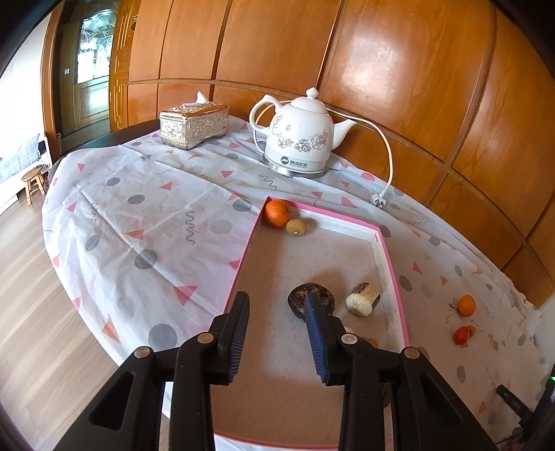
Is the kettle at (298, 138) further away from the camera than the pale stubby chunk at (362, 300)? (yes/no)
yes
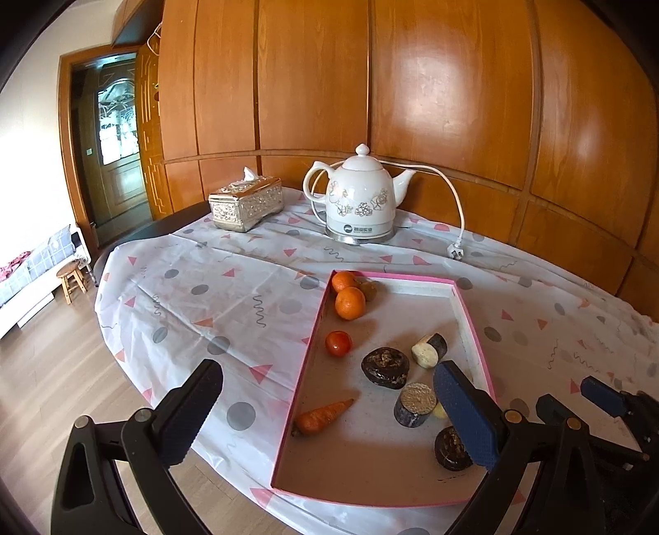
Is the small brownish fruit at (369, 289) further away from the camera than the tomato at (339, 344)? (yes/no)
yes
